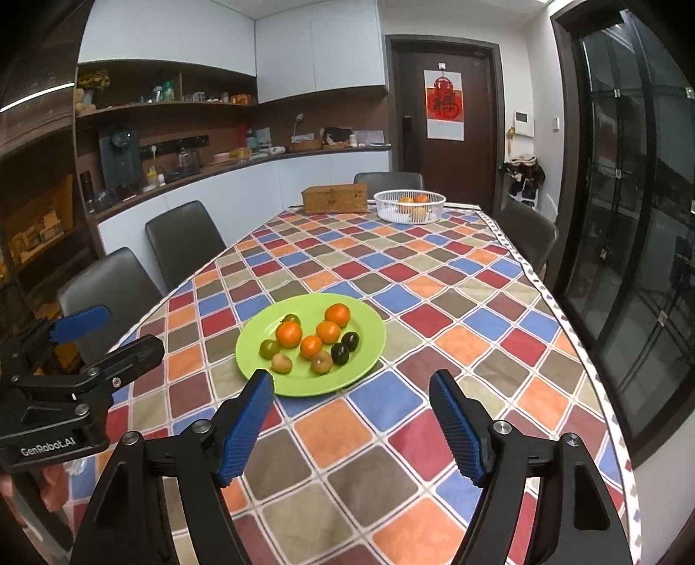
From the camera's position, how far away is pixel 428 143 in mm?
2009

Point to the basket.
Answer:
[409, 205]

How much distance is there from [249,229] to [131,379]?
1.746 meters

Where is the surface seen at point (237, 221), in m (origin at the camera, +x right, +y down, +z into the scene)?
(-0.713, -0.489, 1.519)

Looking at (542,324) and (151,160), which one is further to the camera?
(151,160)

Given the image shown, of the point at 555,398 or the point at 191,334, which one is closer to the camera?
the point at 555,398

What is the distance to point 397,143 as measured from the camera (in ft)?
6.447

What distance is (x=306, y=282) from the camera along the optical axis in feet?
1.806

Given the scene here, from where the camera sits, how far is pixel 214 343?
405 millimetres

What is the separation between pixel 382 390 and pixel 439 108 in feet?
7.974

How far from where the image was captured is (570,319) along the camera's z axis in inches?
56.84

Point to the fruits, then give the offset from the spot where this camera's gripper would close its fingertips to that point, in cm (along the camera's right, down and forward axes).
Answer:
[289,334], offset (-8.8, 1.2, 23.8)

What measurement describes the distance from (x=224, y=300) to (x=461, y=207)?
102.0 centimetres

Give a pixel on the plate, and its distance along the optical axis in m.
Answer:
(369, 347), 0.358 m

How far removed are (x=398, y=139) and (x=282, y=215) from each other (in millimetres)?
1532

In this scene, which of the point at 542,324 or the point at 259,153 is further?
the point at 259,153

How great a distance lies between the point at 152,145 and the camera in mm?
1089

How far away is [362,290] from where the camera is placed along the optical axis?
0.516 m

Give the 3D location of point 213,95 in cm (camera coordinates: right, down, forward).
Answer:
(-109.2, -161.0, 143.8)

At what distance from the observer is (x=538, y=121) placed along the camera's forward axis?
1.395 meters
